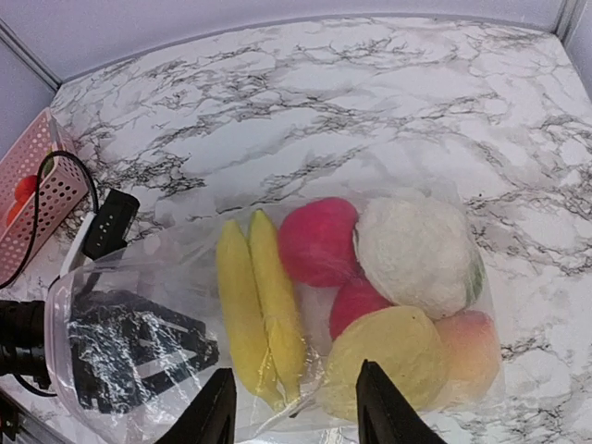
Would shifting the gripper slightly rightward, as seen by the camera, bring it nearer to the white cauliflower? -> yes
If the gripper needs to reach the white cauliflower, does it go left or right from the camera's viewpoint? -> right
